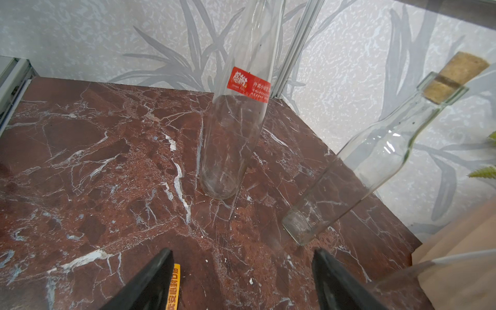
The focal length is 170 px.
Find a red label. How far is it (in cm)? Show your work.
Location: (248, 84)
Edges: (230, 77), (269, 93)
Span in pixels = sqrt((269 - 230)^2 + (93 - 77)^2) = 42 px
True span: about 4.6 cm
Distance = focal length * true span / span in pixels = 170 * 4.6 / 42 = 18.6 cm
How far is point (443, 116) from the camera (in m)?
0.373
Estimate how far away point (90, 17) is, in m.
0.390
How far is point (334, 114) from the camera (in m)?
0.565
